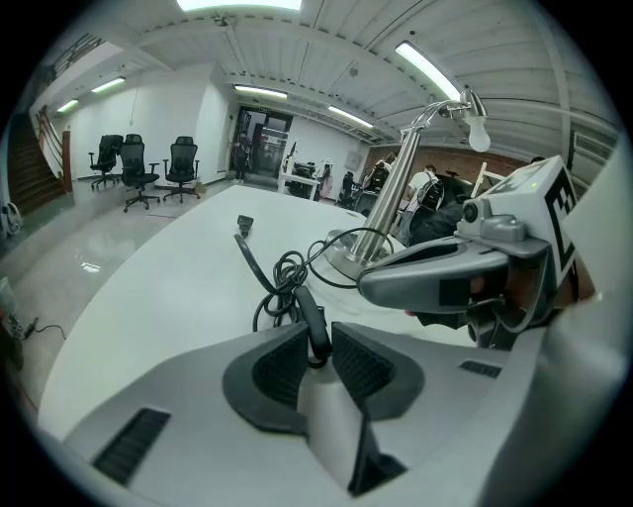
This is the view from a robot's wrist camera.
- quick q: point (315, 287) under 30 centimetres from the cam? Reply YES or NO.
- YES
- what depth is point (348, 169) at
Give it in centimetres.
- 492.9 centimetres
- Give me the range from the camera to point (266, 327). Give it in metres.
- 0.122 metres
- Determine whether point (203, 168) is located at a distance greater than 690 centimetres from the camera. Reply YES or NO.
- NO
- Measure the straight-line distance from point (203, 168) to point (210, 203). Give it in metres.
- 3.920 metres
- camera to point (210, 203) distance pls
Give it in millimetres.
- 319 millimetres
